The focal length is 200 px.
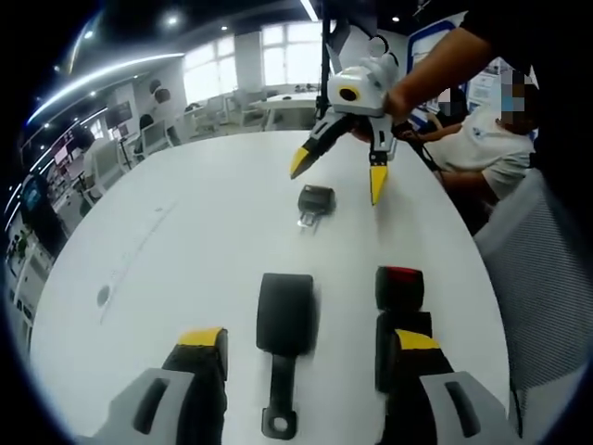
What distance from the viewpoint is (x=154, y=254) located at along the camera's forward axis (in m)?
0.245

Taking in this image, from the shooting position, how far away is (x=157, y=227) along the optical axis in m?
0.290

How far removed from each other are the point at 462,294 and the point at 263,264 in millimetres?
261

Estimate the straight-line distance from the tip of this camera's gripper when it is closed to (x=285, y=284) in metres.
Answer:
0.068

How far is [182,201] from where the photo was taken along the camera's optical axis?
13.44 inches

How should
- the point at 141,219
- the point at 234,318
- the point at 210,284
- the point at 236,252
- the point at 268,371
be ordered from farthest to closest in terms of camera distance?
1. the point at 141,219
2. the point at 236,252
3. the point at 210,284
4. the point at 234,318
5. the point at 268,371

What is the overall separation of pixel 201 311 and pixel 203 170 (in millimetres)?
388

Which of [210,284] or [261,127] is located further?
[261,127]

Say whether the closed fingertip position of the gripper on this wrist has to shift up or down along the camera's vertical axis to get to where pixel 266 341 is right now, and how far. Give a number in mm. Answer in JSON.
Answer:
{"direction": "down", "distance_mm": 30}

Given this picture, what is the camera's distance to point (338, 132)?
258 millimetres

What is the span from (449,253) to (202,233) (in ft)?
1.234

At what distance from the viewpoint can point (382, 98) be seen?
7.49 inches

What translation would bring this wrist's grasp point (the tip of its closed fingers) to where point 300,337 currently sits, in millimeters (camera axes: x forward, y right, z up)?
(33, -7, -26)

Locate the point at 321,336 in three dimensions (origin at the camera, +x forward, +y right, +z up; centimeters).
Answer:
(17.0, 1.5, -9.5)

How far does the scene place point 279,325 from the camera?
0.500 ft

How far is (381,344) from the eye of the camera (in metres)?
0.140

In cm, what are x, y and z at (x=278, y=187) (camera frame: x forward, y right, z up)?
(35.0, -5.0, 9.2)

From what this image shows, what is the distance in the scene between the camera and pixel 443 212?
0.969 ft

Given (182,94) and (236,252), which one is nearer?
(236,252)

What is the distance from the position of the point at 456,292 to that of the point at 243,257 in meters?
0.281

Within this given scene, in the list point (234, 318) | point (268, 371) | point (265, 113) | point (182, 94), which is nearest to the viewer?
point (268, 371)

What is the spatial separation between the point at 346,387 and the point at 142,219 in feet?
1.522

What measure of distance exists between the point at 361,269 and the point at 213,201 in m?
0.282

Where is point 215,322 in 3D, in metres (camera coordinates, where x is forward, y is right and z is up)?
(0.179, -0.096, -0.091)

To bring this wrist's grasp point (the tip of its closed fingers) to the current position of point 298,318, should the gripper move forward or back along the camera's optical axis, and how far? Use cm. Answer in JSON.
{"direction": "forward", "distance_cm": 4.2}

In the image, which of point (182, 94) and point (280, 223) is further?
point (182, 94)

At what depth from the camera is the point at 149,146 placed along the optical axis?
1581mm
